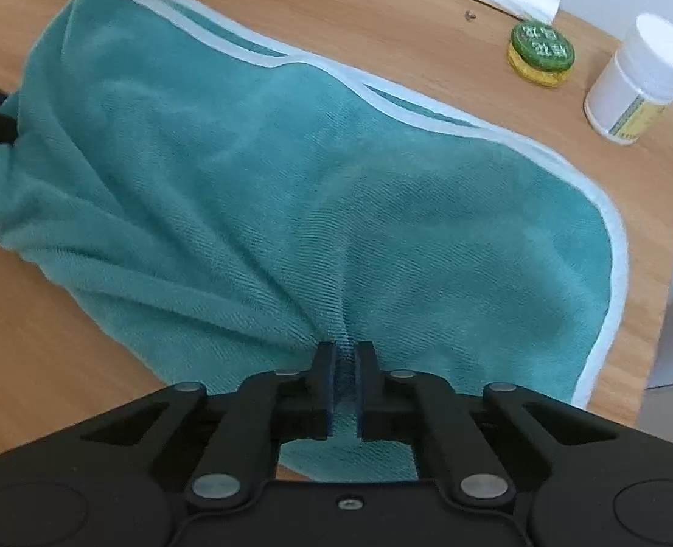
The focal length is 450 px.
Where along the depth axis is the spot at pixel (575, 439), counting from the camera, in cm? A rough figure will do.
7 cm

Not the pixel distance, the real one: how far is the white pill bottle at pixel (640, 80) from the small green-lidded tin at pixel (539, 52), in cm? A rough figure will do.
6 cm

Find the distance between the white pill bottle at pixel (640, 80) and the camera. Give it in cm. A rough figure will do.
17 cm

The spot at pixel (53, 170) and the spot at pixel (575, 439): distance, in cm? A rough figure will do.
24 cm

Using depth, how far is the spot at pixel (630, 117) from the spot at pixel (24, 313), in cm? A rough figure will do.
34 cm

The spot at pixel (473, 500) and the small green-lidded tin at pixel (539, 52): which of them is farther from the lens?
the small green-lidded tin at pixel (539, 52)

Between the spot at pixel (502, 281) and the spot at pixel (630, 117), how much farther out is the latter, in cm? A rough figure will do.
3 cm

